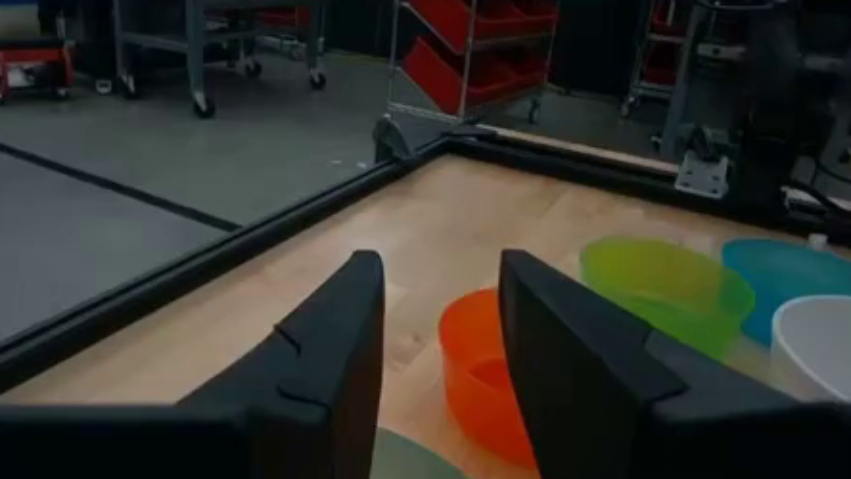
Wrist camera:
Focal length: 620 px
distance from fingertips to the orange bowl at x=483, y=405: 241 mm
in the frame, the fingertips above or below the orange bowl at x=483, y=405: above
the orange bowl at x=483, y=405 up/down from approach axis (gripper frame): down 169 mm
